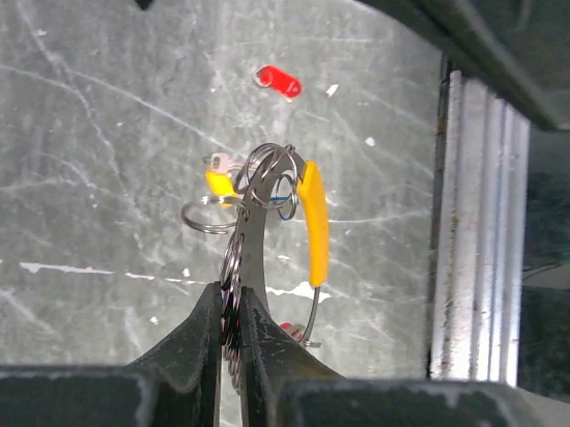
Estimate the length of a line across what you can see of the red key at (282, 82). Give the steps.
True size ≈ 5.3 cm
Endpoints: (257, 71), (301, 90)
Apparent size = √((301 − 257)² + (90 − 71)²) = 48 px
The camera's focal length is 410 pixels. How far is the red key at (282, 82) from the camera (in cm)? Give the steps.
Depth = focal length × true size / apparent size = 410 × 5.3 / 48 = 45.3 cm
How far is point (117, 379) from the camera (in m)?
0.034
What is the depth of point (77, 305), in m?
0.424
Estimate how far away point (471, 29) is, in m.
0.114
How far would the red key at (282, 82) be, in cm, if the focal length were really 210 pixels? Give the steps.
Depth = focal length × true size / apparent size = 210 × 5.3 / 48 = 23.2 cm
